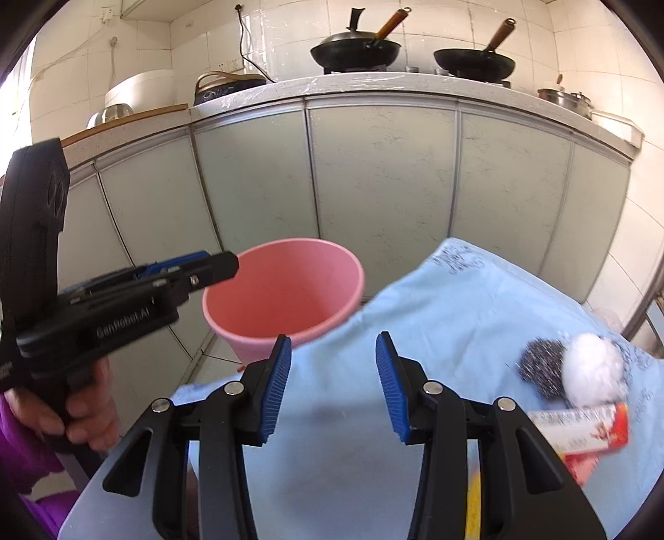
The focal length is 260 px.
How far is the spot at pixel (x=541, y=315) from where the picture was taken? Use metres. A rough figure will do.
approximately 0.24 metres

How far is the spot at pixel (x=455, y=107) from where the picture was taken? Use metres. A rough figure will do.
approximately 0.49 metres

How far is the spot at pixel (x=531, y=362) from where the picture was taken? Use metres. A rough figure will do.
approximately 0.17 metres

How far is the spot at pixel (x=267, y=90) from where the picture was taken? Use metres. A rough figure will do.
approximately 0.52 metres

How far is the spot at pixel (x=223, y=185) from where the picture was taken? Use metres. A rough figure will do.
approximately 0.73 metres

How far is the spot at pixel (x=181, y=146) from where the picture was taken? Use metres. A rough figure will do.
approximately 0.60 metres

